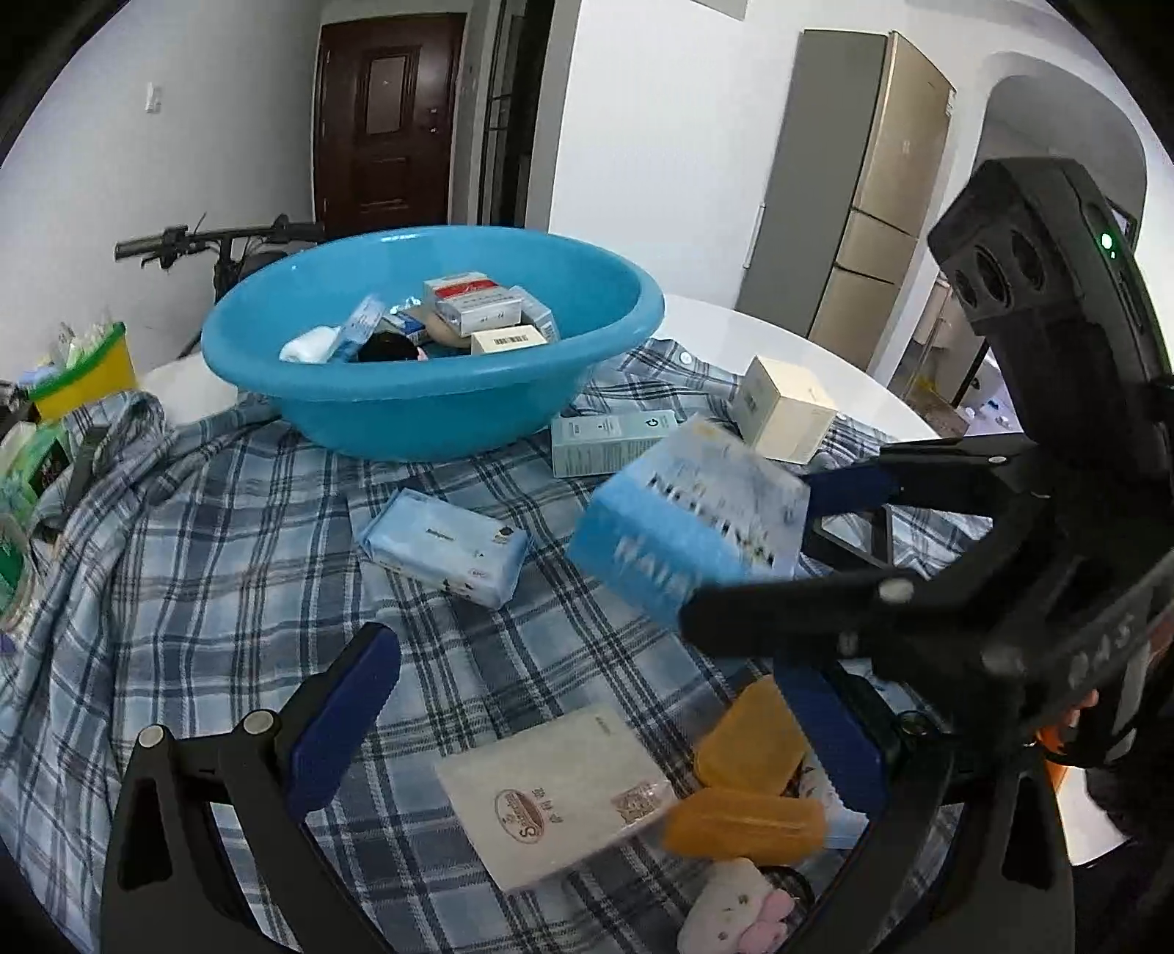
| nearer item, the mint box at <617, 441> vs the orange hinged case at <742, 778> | the orange hinged case |
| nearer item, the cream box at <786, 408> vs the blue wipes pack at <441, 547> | the blue wipes pack |
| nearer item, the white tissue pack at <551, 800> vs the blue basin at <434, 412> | the white tissue pack |
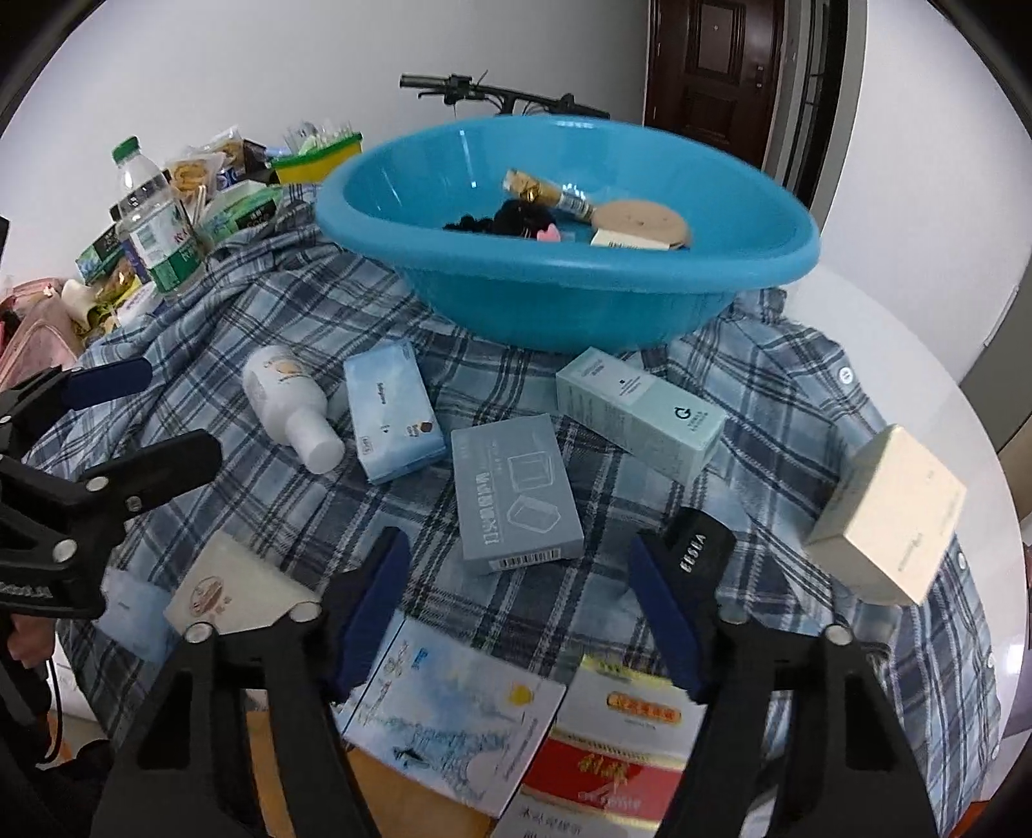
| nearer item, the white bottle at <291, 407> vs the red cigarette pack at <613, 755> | the red cigarette pack |
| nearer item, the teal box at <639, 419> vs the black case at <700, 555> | the black case |
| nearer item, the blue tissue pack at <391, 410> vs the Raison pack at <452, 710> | the Raison pack |
